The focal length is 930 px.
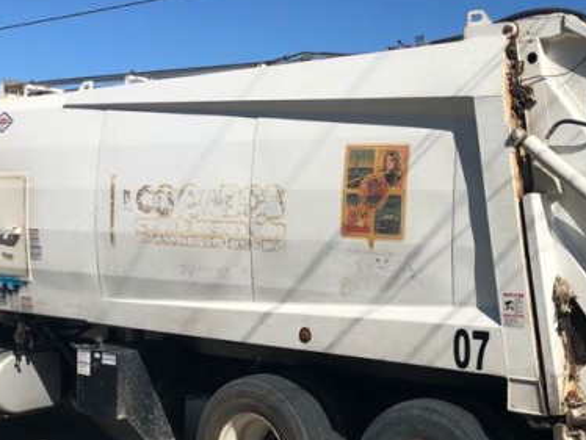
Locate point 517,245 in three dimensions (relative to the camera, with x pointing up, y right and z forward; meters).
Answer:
(-0.13, 1.13, 4.59)

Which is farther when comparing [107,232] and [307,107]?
[107,232]

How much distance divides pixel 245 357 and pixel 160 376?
2.54ft

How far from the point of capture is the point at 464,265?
4867mm

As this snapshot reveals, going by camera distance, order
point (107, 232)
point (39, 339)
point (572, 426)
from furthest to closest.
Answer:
1. point (39, 339)
2. point (107, 232)
3. point (572, 426)

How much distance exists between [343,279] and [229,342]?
1.25 meters

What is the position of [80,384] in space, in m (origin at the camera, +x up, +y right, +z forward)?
(-1.22, -1.55, 7.05)

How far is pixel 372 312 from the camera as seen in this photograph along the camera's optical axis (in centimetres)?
525

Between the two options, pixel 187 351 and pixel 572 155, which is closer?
pixel 572 155

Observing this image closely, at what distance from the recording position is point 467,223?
4837 millimetres

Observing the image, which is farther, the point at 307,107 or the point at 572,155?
the point at 307,107

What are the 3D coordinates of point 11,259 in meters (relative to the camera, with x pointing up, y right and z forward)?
(-0.32, -2.23, 7.72)

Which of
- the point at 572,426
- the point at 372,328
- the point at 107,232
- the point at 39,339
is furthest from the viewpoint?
the point at 39,339

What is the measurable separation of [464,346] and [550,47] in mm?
1616

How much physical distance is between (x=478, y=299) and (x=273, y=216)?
147 cm

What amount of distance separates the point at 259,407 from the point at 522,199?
2.18 m

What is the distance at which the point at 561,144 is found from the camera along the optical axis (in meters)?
4.59

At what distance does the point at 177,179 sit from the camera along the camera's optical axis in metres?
6.29

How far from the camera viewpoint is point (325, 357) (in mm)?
5771

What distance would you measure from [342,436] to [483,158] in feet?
6.54

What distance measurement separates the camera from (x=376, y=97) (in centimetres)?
516

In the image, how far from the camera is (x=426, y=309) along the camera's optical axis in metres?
5.03

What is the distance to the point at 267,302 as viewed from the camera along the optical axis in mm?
5819
